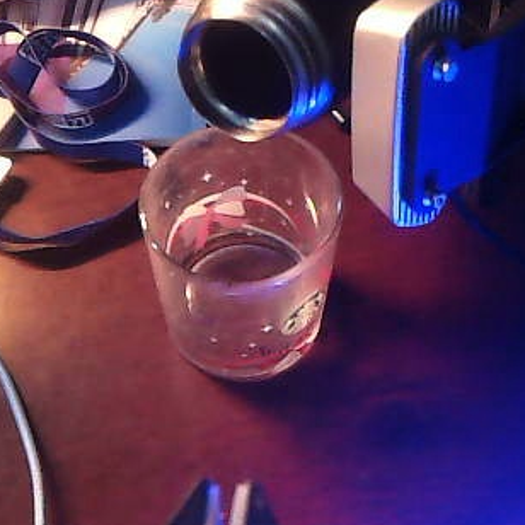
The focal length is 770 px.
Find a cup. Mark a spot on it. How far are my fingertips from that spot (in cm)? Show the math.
Where the fingertips would meet: at (226, 494), depth ≈ 9.5 cm
Cup: at (241, 217), depth ≈ 36.0 cm
Forward = object depth − fingertip depth = 36.0 − 9.5 = 26.5 cm
Right of the fingertips ≈ -1.9 cm
Down from the fingertips ≈ -2.3 cm
Straight-line distance = √(forward² + right² + down²) = √(26.5² + (-1.9)² + (-2.3)²) = 26.7 cm
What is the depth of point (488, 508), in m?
0.319
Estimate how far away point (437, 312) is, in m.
0.373
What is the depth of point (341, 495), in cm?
32.0
